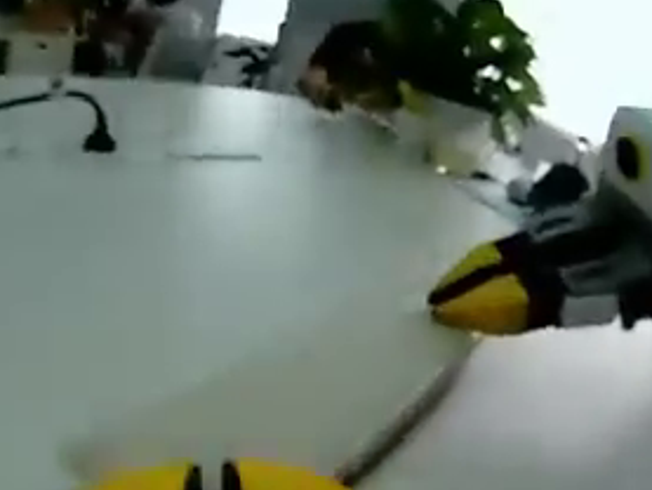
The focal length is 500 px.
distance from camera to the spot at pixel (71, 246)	274 millimetres
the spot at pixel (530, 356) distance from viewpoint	309 millimetres
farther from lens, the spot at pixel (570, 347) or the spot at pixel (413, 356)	the spot at pixel (570, 347)
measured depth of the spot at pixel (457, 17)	868 millimetres
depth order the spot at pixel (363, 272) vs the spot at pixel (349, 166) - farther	the spot at pixel (349, 166)
